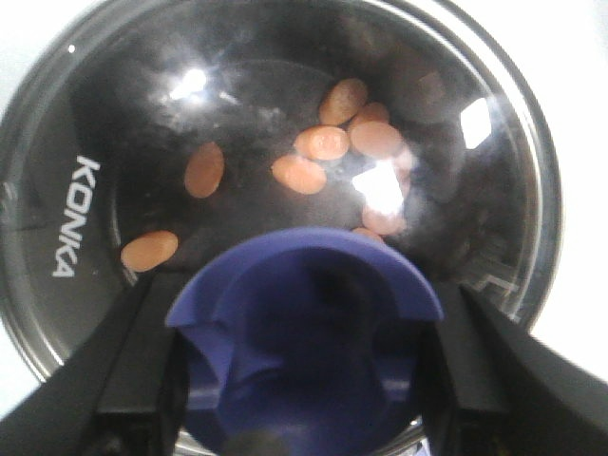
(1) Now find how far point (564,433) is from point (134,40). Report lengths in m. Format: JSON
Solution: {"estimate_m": 0.186}
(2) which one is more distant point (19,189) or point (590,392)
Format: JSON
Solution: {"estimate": "point (19,189)"}
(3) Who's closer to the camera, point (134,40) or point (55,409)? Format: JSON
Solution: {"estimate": "point (55,409)"}
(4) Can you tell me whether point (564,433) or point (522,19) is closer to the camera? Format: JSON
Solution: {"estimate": "point (564,433)"}
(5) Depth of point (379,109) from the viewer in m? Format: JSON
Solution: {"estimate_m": 0.225}
